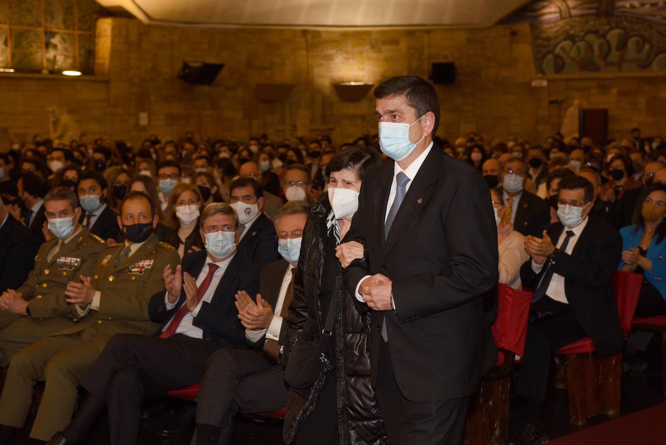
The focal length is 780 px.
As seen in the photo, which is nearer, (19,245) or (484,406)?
(484,406)

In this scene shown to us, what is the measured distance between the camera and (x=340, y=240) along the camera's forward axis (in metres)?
3.16

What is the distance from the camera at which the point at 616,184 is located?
9547mm

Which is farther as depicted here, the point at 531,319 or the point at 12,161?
the point at 12,161

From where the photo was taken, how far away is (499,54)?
25.5 meters

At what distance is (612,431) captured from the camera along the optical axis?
4.39 m

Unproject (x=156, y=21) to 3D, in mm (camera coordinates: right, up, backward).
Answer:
(-5368, 6129, -23688)

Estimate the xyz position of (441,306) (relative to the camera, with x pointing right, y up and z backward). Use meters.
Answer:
(0.34, -0.27, -2.46)

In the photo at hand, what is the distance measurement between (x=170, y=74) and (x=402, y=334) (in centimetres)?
2275

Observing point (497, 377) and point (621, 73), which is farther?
point (621, 73)

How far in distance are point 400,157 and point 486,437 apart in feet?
7.76

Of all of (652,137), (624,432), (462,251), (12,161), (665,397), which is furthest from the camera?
(652,137)

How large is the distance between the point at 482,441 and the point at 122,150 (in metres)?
13.6

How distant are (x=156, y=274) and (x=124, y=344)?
778 millimetres

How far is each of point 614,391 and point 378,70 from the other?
2157cm

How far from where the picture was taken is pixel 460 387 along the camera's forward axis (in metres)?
2.52

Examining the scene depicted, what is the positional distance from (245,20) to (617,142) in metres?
12.5

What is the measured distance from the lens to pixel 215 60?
2478 cm

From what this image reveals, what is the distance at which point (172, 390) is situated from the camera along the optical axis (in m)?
4.40

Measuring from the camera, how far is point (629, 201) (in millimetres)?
7754

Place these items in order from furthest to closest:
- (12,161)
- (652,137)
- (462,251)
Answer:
(652,137), (12,161), (462,251)

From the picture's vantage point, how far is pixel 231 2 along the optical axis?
23828 millimetres

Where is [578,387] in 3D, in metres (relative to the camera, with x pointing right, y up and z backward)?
(1.54, -1.03, -4.89)
